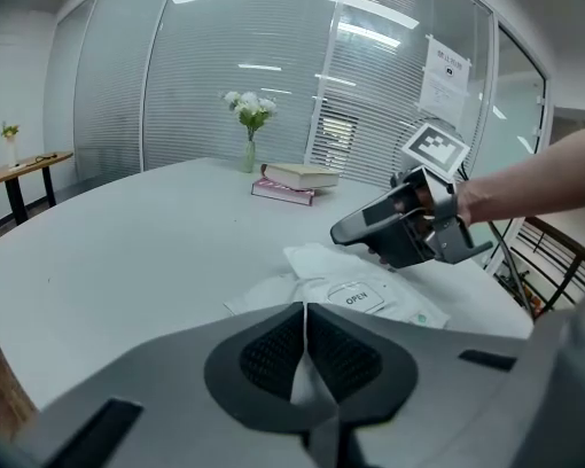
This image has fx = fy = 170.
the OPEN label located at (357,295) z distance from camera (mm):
138
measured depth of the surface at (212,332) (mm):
69
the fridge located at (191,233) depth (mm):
not in the image
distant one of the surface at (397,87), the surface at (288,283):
surface at (397,87)
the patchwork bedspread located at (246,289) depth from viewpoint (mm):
not visible
